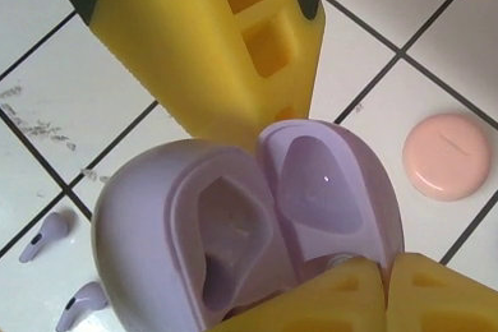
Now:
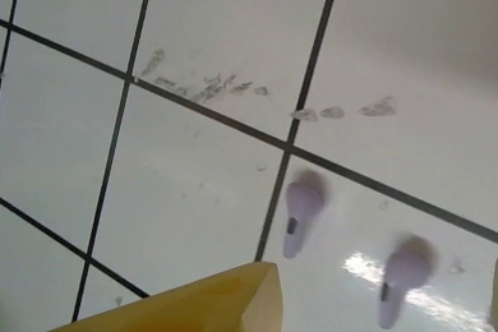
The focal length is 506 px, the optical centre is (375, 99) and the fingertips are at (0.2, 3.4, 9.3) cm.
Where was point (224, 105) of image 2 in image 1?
[41, 143]
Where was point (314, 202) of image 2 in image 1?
[61, 230]
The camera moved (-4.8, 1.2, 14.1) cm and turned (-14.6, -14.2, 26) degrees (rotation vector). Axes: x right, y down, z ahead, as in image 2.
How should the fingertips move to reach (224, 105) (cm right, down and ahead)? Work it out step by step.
Match in image 1: (41, 143)
Lens distortion: small, but the shift is too small to rely on once the turn is undone
Depth ≈ 22.7 cm
Right of the camera = (x - centre x) × depth / focal length = (224 - 375) × 22.7 / 506 = -6.8 cm
Down from the camera = (y - centre y) × depth / focal length = (105 - 99) × 22.7 / 506 = 0.3 cm
Offset = (right, down, depth) - fingertips = (-6.8, 0.3, 22.7) - (0.2, 3.4, 9.3) = (-7.0, -3.1, 13.4) cm
Would the fingertips close on that exact spot? no
